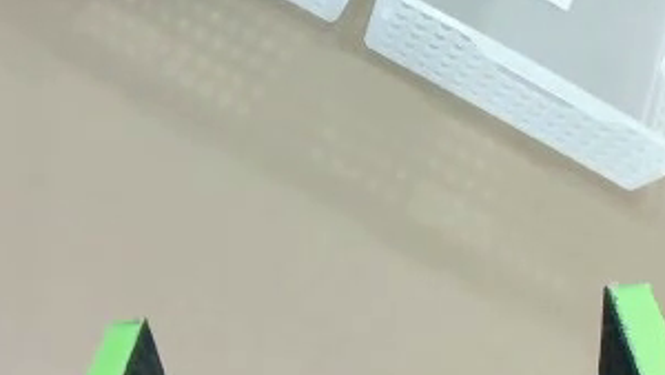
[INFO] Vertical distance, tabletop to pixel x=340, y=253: 0 cm
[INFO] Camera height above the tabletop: 41 cm
